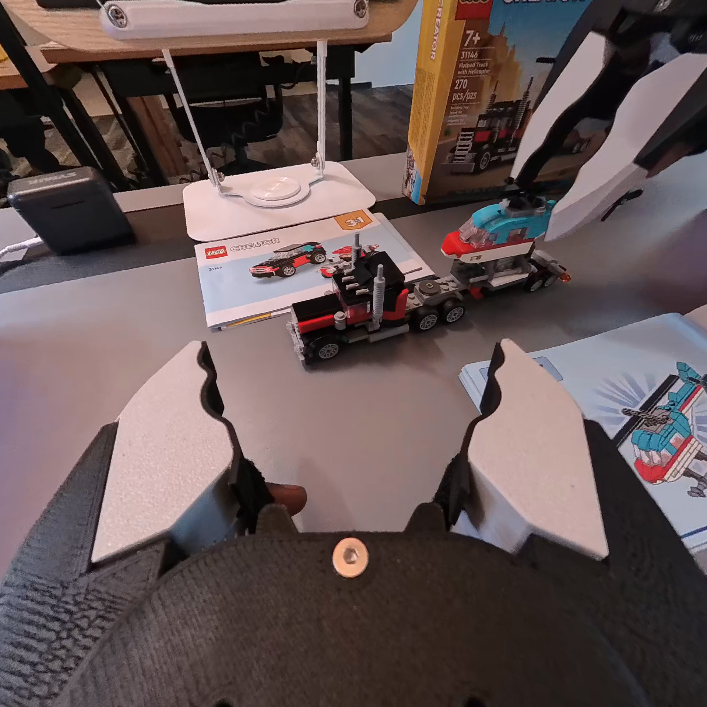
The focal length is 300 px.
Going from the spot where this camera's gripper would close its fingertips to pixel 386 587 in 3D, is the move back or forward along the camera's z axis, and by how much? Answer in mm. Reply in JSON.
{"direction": "back", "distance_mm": 98}

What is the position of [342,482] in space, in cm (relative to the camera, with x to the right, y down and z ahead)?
(-0.6, 7.2, 16.7)

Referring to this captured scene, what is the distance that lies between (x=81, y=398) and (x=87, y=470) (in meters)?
0.183

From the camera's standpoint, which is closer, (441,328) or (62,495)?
(62,495)

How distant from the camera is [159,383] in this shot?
3.69 inches

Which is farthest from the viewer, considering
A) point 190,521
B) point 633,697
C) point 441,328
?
point 441,328

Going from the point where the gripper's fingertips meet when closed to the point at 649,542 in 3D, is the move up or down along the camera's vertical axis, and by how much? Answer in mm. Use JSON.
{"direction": "down", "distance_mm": 44}

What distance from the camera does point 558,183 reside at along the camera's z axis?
37.4 cm

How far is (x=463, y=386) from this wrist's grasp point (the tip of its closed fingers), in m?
0.103

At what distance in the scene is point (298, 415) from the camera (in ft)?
0.632

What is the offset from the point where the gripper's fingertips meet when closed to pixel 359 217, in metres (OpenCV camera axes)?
(0.008, -0.149, 0.202)

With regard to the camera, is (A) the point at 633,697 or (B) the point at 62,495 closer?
(A) the point at 633,697

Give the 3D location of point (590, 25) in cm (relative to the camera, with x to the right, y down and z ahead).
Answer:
(13.2, -18.3, 16.6)

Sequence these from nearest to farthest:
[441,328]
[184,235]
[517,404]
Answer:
[517,404]
[441,328]
[184,235]

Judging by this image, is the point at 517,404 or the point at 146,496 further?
the point at 517,404

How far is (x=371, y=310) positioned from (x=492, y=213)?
106mm

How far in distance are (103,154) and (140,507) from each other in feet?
6.650

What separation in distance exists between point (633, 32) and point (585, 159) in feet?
0.832

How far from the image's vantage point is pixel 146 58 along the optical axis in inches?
41.54

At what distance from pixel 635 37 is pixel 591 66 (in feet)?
0.061

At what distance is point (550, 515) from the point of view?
0.059m

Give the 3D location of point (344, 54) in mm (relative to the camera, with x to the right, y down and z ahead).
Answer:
(-35, -1212, 1202)

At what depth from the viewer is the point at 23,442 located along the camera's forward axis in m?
0.183

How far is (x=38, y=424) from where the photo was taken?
0.191 metres

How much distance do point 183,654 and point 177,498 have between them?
2.8 centimetres

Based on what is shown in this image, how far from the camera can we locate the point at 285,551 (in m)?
0.050

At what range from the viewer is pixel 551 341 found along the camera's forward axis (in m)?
0.229
